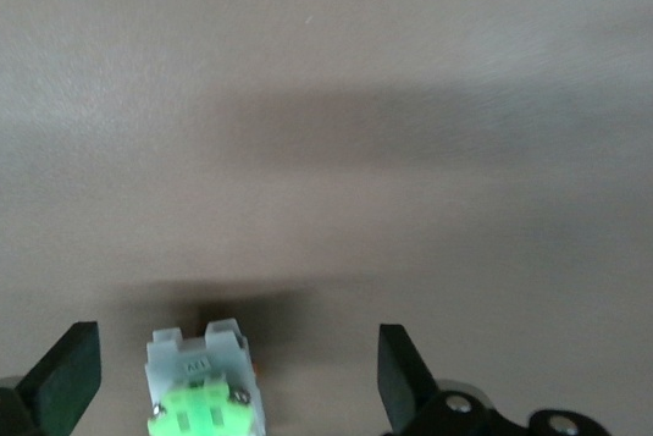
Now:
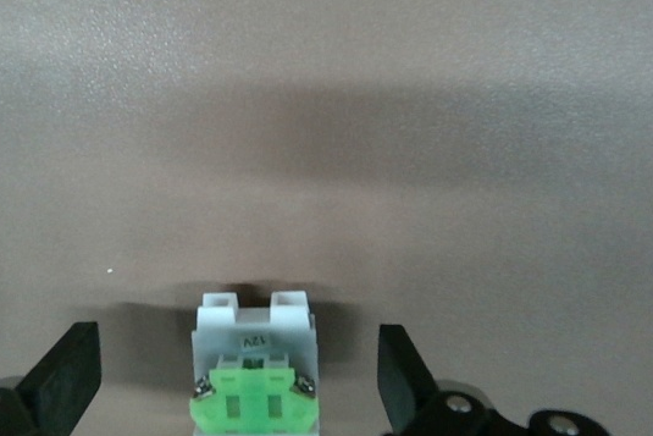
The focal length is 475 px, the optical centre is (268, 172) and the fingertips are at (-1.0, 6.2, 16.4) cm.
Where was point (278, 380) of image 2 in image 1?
[216, 395]
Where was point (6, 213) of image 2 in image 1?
out of view
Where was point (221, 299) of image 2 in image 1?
[166, 335]
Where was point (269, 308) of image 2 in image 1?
[204, 337]
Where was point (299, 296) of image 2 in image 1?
[230, 322]
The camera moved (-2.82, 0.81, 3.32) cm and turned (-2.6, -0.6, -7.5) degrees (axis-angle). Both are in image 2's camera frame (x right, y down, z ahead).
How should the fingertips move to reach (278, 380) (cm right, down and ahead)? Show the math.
In image 1: (216, 395)
Lens distortion: small
Without the rotation = (216, 395) rotated by (2.6, 0.6, 7.5) degrees = (195, 361)
Parallax in x = 195 - 278 = -83 px
Pixels from centre = 195 - 268 = -73 px
Depth = (focal length * move right - pixels from centre * move ahead) / parallax = (475 * (-2.82) - (-73) * 3.32) / (-83) = (-1339.5 - (-242.36)) / (-83) = -1097.14 / (-83) = 13.2 cm
Right of the camera = (x - centre x) * depth / focal length = (278 - 268) * 13.2 / 475 = 0.3 cm
Down from the camera = (y - centre y) * depth / focal length = (380 - 172) * 13.2 / 475 = 5.8 cm
Offset = (right, down, depth) - fingertips = (0.3, 5.8, 13.2) - (-1.0, 6.2, 16.4) = (1.3, -0.4, -3.2) cm
Between the fingers? maybe
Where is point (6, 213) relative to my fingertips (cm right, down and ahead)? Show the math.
In image 1: out of view, so can't triangulate
Estimated depth ≈ 15.5 cm
Right of the camera = (x - centre x) * depth / focal length = (6 - 268) * 15.5 / 475 = -8.5 cm
Down from the camera = (y - centre y) * depth / focal length = (213 - 172) * 15.5 / 475 = 1.3 cm
Offset = (right, down, depth) - fingertips = (-8.5, 1.3, 15.5) - (-1.0, 6.2, 16.4) = (-7.5, -4.9, -0.9) cm
Between the fingers? no
